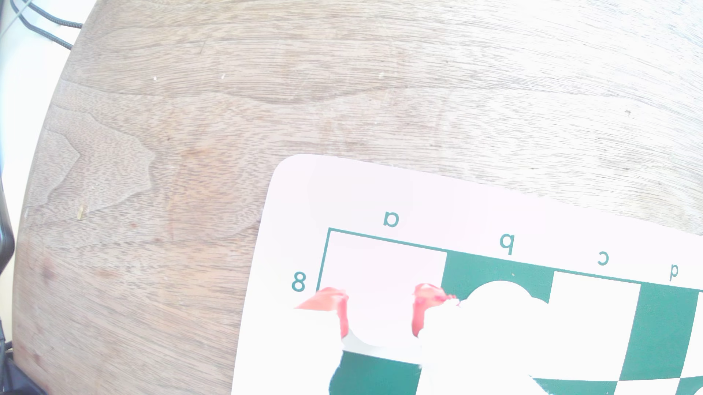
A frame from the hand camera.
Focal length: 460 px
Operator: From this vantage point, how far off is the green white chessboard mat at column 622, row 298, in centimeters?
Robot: 13.4 cm or so.
